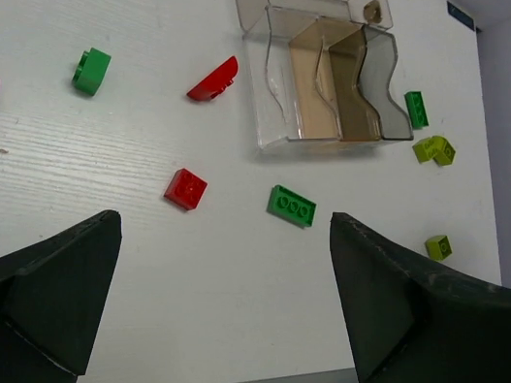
If the small red lego @ column 187, row 188 tows the green lego @ column 286, row 205 behind it, which way is the pair heading in the image, left or right?
Answer:
left
If the photo were rotated 90 degrees clockwise, would the small red lego @ column 187, row 188 appear below or above the green lego @ column 286, row 205?
Answer:
above
